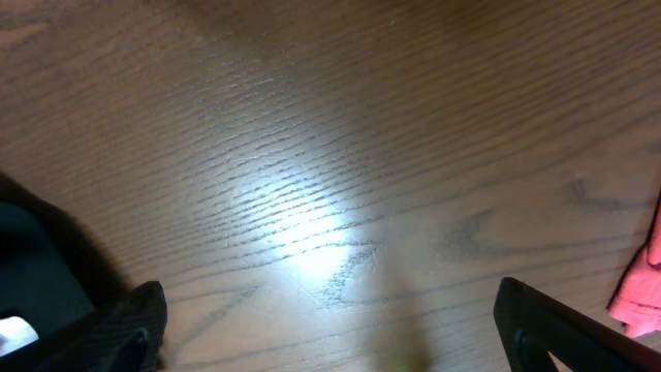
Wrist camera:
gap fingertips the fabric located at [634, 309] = 10.8 inches
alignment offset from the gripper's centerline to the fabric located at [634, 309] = right: 8.8 inches / down: 4.4 inches
